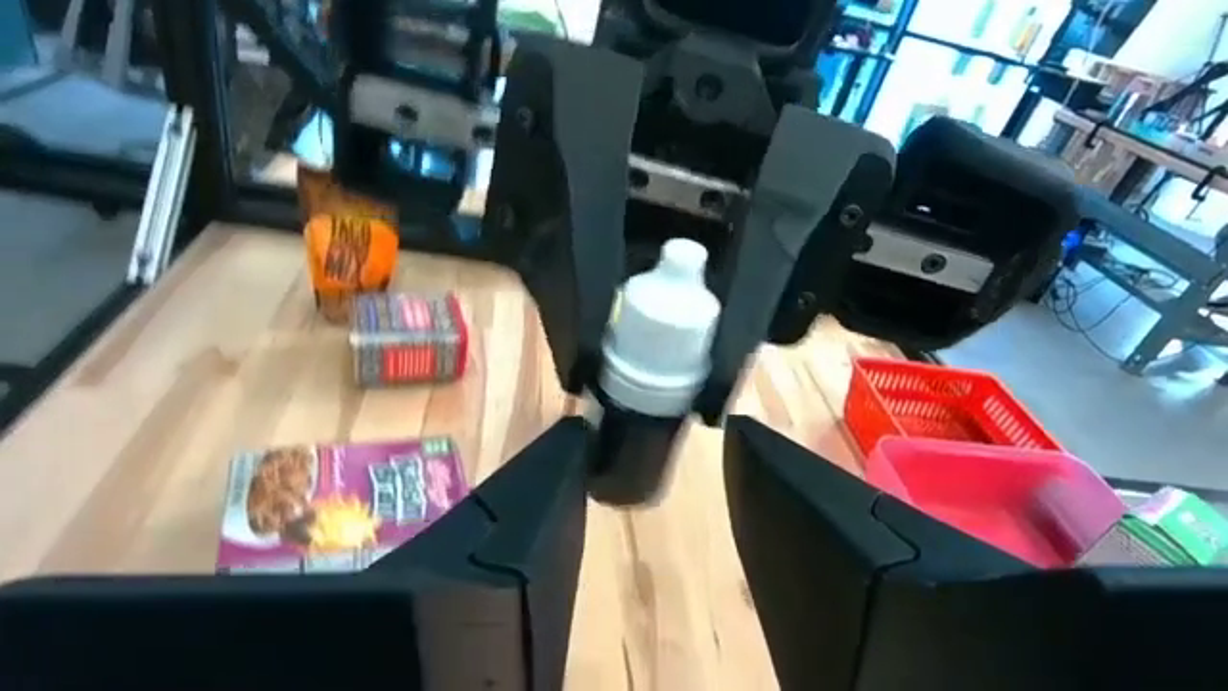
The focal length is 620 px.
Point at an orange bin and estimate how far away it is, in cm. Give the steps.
Pixel: (914, 400)
Edge pixels: (844, 407), (1017, 402)
Size in the image = √((1017 − 844)² + (407 − 402)²) = 173 px
Actual size ≈ 16.0 cm
Distance from the camera = focal length × actual size / size in the image = 620 × 16.0 / 173 = 57.3 cm
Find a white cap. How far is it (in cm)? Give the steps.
Pixel: (659, 338)
Edge pixels: (645, 414), (679, 240)
Size in the image = √((679 − 645)² + (414 − 240)²) = 177 px
Actual size ≈ 2.6 cm
Distance from the camera = focal length × actual size / size in the image = 620 × 2.6 / 177 = 9.1 cm
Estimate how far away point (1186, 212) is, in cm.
261.4
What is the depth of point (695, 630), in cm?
36.1
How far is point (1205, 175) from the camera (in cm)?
237.3
